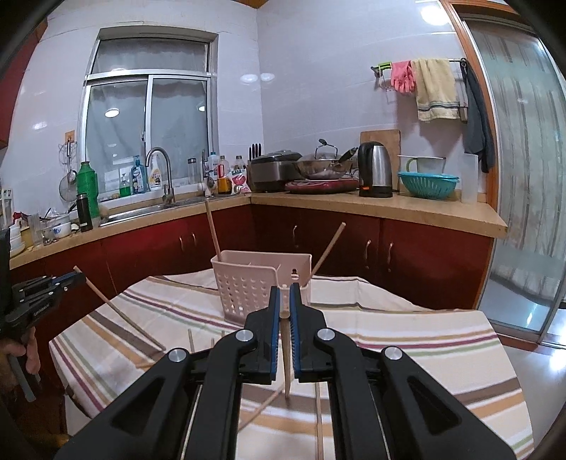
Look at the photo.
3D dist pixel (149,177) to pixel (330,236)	127.5 cm
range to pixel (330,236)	82.0 cm
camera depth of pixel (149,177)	126.1 cm
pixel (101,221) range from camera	82.2 cm
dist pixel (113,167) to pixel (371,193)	167.6 cm
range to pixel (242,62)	147.5 cm
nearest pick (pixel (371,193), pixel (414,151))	pixel (371,193)
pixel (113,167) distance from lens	116.5 cm
